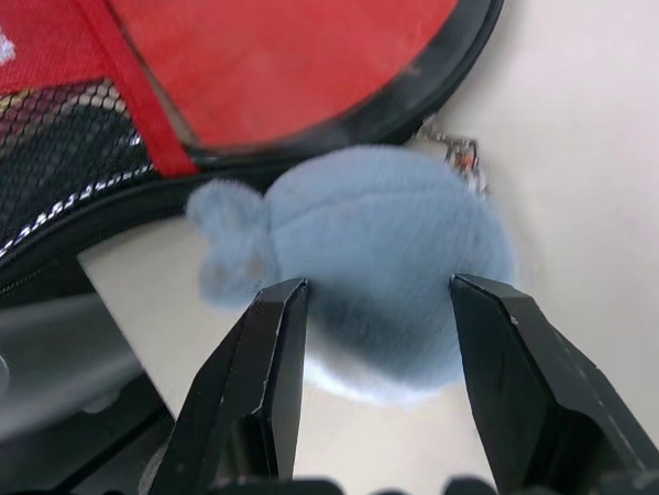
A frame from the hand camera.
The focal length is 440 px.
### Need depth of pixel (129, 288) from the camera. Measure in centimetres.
16.4cm

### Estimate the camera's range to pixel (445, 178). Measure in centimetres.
10.5cm

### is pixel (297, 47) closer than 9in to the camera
Yes

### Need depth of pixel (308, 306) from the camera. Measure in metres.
0.100m

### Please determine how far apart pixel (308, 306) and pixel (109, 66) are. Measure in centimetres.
11.9cm

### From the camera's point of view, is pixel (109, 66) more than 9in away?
No

